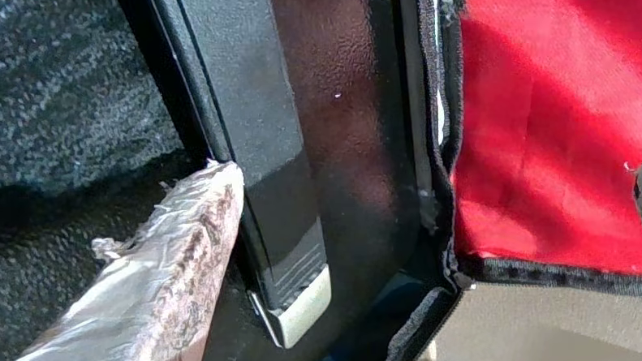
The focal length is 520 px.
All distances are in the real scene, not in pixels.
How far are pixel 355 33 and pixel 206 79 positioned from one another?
2.72 inches

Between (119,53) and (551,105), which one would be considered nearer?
(119,53)

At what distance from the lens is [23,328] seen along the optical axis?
131 millimetres

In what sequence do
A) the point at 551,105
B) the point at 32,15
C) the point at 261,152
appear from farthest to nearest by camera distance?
the point at 551,105 → the point at 261,152 → the point at 32,15

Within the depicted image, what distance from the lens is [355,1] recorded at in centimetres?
17.9

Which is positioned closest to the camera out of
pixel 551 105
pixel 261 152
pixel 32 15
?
pixel 32 15

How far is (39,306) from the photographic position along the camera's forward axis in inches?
5.20

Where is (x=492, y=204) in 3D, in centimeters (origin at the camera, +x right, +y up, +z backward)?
(8.1, -1.1, -24.2)

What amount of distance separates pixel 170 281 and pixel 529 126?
180mm

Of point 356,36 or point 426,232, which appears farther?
point 426,232

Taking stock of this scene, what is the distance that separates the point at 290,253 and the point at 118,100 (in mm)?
73

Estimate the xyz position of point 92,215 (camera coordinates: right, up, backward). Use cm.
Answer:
(-5.3, -0.8, -13.3)

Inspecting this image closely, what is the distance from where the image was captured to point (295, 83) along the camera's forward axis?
0.550ft

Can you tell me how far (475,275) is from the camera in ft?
0.836

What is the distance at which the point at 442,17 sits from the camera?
7.70 inches

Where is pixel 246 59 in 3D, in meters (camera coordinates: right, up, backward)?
(-0.018, 0.030, -0.139)

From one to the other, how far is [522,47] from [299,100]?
0.098m

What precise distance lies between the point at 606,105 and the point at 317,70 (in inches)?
4.72

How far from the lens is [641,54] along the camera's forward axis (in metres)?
0.188

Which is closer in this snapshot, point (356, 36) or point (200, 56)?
point (200, 56)

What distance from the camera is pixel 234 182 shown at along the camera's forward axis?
11.8 centimetres

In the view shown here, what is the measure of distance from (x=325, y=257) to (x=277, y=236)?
3.1cm

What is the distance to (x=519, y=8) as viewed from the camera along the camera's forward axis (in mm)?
199
